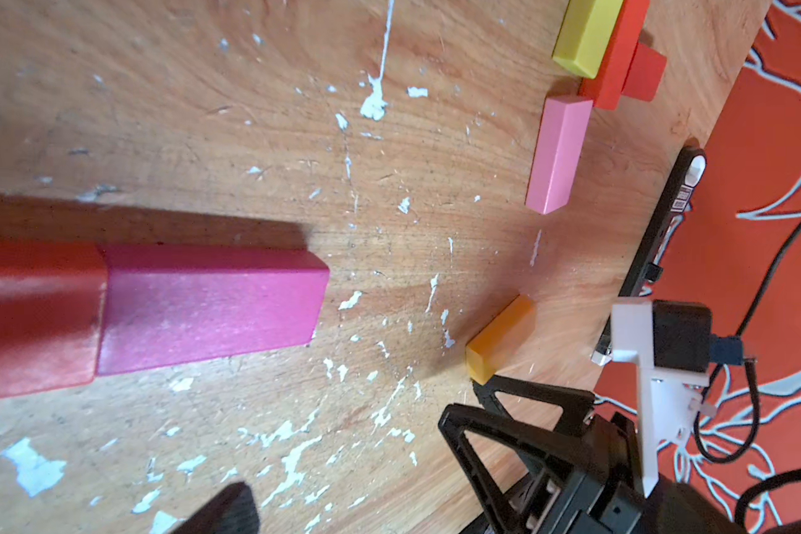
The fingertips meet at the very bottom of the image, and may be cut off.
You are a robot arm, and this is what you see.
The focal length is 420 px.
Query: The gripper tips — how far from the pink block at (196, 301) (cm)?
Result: 8.3 cm
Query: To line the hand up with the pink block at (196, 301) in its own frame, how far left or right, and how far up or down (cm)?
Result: left: 7.0 cm, up: 3.0 cm
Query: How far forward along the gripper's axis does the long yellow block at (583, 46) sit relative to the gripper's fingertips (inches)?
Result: 6.6 in
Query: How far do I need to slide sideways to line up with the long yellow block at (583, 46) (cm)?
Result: right: 6.3 cm
